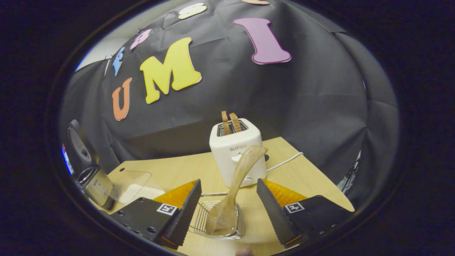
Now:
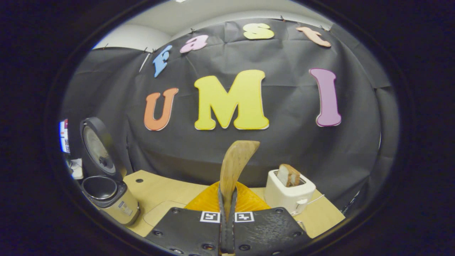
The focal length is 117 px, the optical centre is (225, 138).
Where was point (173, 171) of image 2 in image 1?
[145, 150]
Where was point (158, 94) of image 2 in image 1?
[119, 88]
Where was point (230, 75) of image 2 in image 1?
[164, 50]
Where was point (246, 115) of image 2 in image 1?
[179, 75]
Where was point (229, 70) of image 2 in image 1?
[164, 47]
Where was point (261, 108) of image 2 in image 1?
[191, 65]
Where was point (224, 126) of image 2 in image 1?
[165, 92]
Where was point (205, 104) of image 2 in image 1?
[149, 80]
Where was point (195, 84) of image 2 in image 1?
[140, 68]
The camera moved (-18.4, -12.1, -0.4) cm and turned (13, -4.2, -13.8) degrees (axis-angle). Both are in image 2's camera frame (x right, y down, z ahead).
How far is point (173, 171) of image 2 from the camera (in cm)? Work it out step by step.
Same point in image 1: (145, 150)
Lens distortion: too large to triangulate
Depth by eye ~ 66.2 cm
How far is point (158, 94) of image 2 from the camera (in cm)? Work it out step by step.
Same point in image 1: (119, 88)
Lens distortion: too large to triangulate
Depth by eye ~ 66.6 cm
